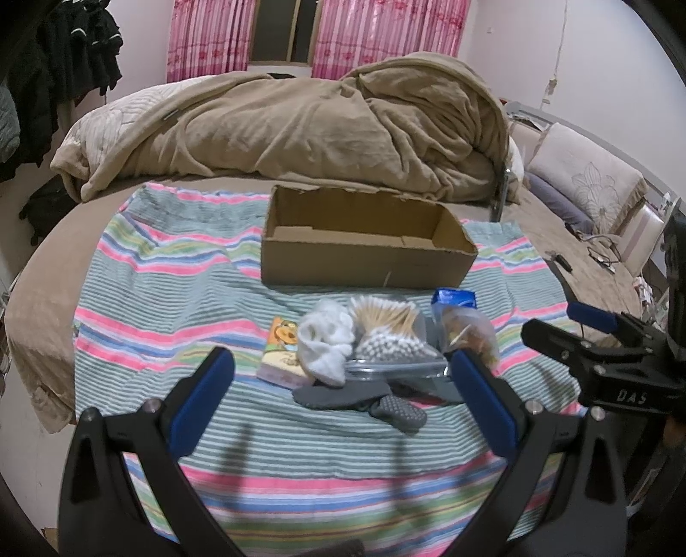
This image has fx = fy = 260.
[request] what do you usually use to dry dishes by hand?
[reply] A dish towel
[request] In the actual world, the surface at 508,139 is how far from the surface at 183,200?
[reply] ~32.2 inches.
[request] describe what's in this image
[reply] A gripper's view of a bed with a striped cloth on it, holding an open cardboard box and a group of small items including cotton swabs and socks.
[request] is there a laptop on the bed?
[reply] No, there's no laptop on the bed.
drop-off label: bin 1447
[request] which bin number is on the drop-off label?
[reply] Bin 1447
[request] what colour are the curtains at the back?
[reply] Pink
